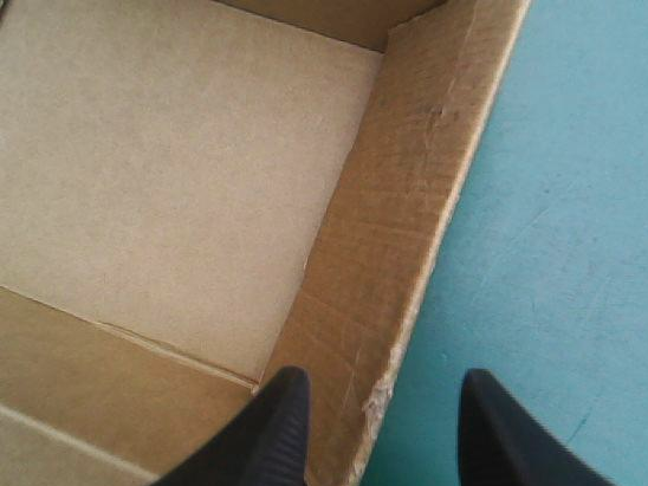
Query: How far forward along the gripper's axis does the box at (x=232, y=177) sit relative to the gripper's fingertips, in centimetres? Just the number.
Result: 18.5
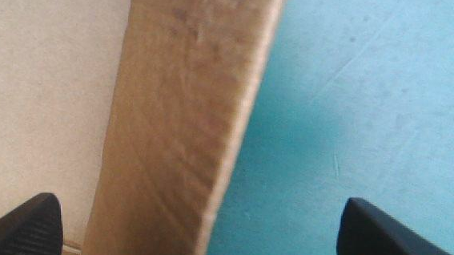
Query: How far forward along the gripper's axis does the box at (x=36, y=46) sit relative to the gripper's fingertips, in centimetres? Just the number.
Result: 8.3
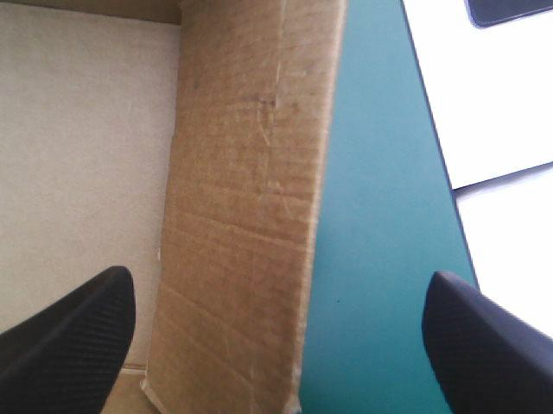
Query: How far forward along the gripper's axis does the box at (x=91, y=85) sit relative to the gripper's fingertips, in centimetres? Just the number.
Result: 12.1
